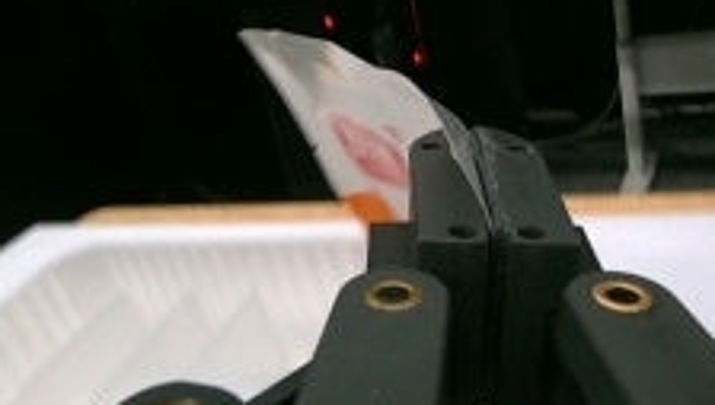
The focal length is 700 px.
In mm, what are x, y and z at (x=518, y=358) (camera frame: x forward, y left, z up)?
(82, -19, -18)

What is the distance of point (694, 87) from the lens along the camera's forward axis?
1607mm

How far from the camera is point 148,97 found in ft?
5.422

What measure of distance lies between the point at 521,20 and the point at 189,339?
1.894m

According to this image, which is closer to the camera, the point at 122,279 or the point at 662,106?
the point at 122,279

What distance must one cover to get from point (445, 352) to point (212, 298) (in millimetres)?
381

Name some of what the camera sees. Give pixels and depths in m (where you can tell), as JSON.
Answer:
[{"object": "container", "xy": [116, 336], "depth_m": 0.445}, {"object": "bag", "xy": [349, 116]}]

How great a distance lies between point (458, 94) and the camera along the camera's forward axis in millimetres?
2085

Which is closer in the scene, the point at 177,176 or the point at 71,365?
the point at 71,365

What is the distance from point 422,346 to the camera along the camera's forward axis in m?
0.065

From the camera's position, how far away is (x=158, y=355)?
40.3 centimetres

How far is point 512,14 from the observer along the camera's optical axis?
1.627 meters

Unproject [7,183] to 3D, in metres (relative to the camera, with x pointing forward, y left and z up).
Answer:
(1.436, 0.695, 0.041)

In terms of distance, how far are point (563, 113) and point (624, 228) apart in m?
1.776

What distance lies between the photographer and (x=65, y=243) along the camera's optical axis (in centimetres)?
72.0

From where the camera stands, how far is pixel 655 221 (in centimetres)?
47.2

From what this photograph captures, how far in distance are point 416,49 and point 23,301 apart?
1.881 meters

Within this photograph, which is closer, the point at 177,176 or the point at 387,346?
the point at 387,346
